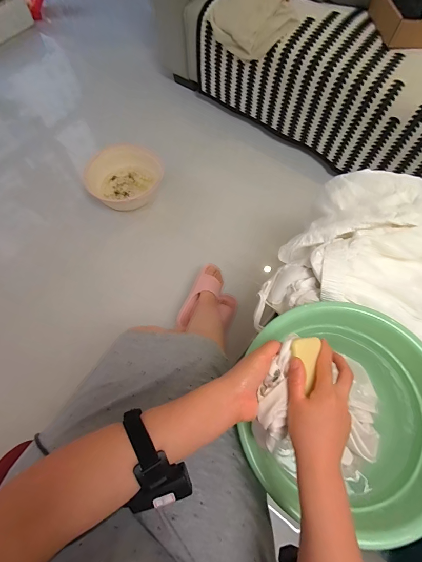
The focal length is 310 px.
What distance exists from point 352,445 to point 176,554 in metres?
0.328

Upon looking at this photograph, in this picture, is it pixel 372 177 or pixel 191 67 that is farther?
pixel 191 67

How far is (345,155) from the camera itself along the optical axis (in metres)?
1.263

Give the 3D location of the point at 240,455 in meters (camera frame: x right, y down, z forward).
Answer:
(0.046, 0.276, 0.487)

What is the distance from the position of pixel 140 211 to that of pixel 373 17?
1.176m

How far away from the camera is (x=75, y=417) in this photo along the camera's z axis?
0.492 meters

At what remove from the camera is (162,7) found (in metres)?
1.327

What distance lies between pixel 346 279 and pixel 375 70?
910 millimetres

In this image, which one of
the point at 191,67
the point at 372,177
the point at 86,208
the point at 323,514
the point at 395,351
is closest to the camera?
the point at 323,514

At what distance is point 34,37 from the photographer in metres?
1.915

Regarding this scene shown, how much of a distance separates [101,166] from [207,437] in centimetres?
133.9

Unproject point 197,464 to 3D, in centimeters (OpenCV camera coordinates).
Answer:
(-2.1, 26.9, 44.9)

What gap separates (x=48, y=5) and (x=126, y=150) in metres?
1.468

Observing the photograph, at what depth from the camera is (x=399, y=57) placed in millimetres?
1057

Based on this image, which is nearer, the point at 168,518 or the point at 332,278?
the point at 168,518

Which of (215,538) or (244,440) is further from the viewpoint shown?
(244,440)

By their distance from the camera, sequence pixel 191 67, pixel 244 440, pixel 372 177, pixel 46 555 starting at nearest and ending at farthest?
pixel 46 555 < pixel 244 440 < pixel 372 177 < pixel 191 67

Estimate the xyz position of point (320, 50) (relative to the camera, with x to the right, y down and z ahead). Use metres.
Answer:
(0.402, -0.848, 1.124)

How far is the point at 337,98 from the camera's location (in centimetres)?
113.8

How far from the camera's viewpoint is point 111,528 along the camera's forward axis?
1.235 feet

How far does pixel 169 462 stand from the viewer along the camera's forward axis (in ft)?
1.103

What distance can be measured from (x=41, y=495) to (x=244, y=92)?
154.8 cm

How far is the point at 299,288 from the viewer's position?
65.2cm
